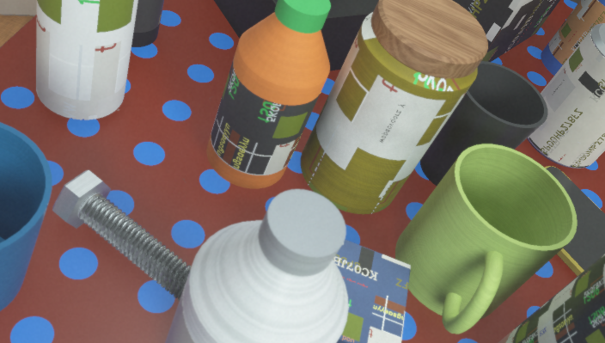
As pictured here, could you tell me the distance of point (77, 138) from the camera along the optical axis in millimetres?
424

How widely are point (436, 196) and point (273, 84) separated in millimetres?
125

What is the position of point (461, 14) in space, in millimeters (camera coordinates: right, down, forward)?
(97, -96, 389)

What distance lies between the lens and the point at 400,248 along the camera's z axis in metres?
0.441

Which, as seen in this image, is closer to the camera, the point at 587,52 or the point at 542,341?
the point at 542,341

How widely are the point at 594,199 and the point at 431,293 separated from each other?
8.87 inches

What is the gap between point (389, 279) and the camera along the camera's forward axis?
0.394 meters

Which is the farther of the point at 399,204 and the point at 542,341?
the point at 399,204

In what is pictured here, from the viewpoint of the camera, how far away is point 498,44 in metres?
0.616

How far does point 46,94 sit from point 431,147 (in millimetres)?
284

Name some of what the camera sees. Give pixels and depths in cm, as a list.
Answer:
- bottle (271,90): 37.6 cm
- cup (482,125): 44.4 cm
- jar (392,98): 37.3 cm

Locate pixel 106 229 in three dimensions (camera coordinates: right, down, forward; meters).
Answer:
(-0.113, 0.033, 0.364)

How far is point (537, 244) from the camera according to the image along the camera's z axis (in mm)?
422

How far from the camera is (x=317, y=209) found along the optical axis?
0.236 m

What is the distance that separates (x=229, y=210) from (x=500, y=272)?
0.176 metres

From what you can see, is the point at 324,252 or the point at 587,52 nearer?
the point at 324,252

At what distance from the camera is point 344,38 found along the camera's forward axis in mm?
530

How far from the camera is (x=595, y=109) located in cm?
52.3
